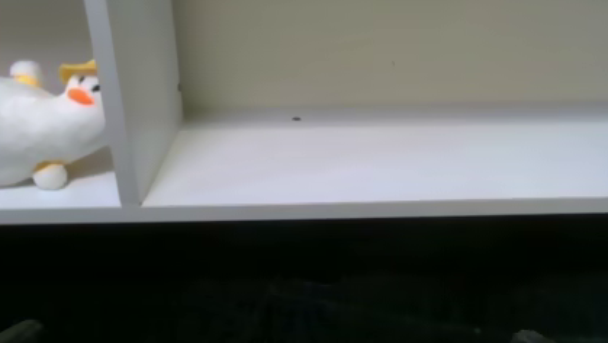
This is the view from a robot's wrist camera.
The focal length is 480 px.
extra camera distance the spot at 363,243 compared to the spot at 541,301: 2.6 inches
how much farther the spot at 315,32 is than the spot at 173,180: 4.1 inches
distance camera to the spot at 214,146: 15.6 inches
